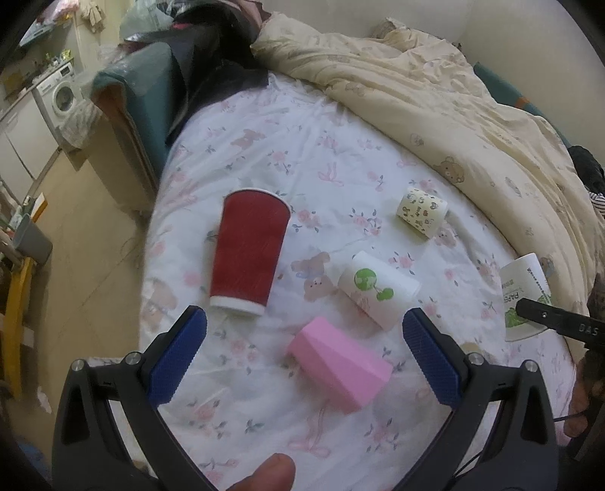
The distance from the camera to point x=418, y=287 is 22 cm.
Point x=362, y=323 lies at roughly 26 cm from the camera.
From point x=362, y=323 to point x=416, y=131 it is 39 cm.
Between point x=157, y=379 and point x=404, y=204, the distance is 35 cm.
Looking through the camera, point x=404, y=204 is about 33 cm away.
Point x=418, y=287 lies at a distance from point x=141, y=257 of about 93 cm.
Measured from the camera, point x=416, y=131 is 40 cm away.
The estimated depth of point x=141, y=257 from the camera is 75 cm.
